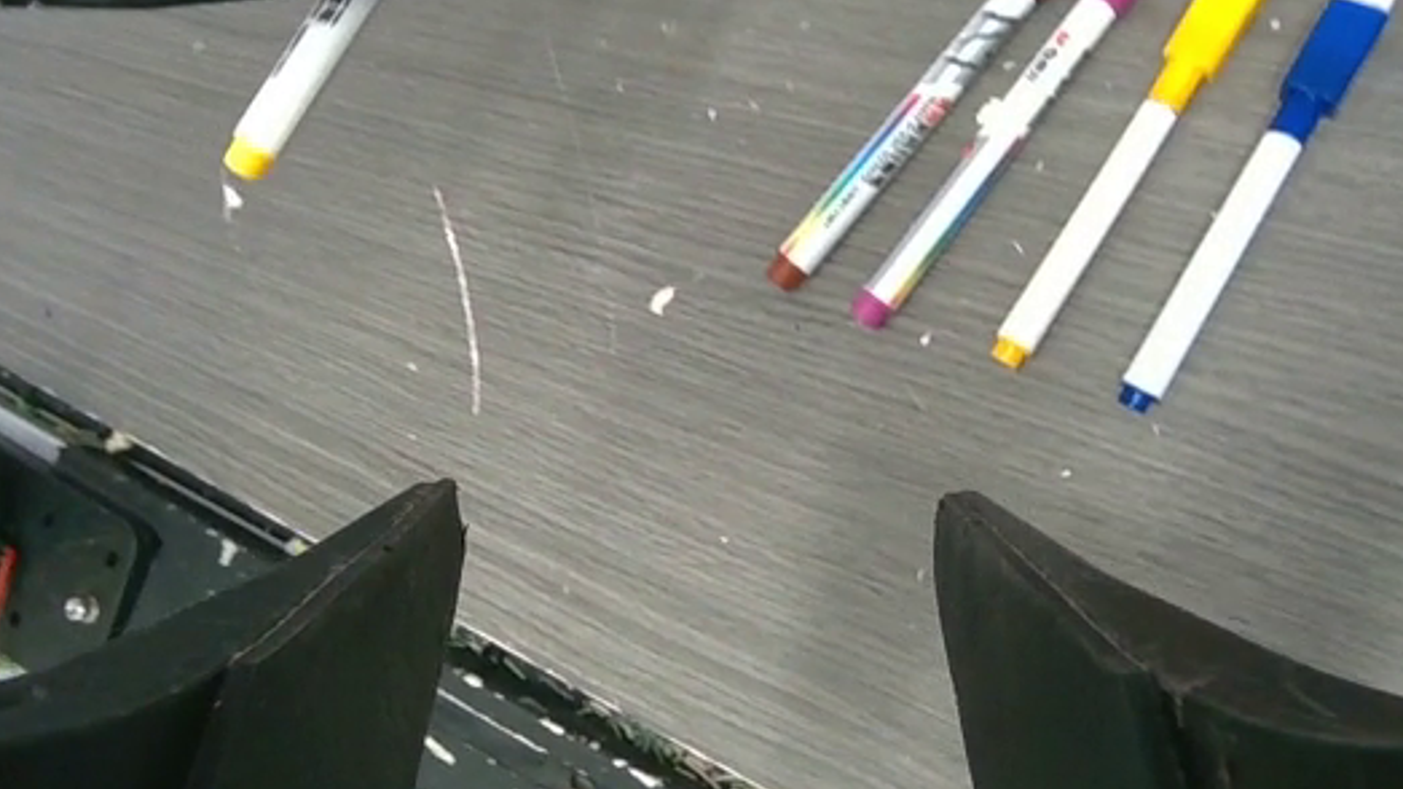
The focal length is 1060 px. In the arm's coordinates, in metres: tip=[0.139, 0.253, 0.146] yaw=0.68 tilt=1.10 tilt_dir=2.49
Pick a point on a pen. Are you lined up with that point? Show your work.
Pen: pixel (1348, 30)
Where the gripper would land if it went straight down: (928, 538)
Error right in the image ~ 0.103 m
Error up in the image ~ 0.111 m
Image right, in the arm's axes = (cos(yaw), sin(yaw)) = (cos(0.68), sin(0.68)) = (0.778, 0.629)
Image up, in the arm's axes = (-sin(yaw), cos(yaw)) = (-0.629, 0.778)
Move = error right * image right + error up * image up = 0.103 * (0.778, 0.629) + 0.111 * (-0.629, 0.778) = (0.010, 0.151) m
New position = tip + move = (0.139, 0.253) + (0.010, 0.151) = (0.149, 0.404) m
Distance to move = sqrt(0.010**2 + 0.151**2) = 0.151 m
Lined up (within 0.02 m)? 0.151 >= 0.02, so no
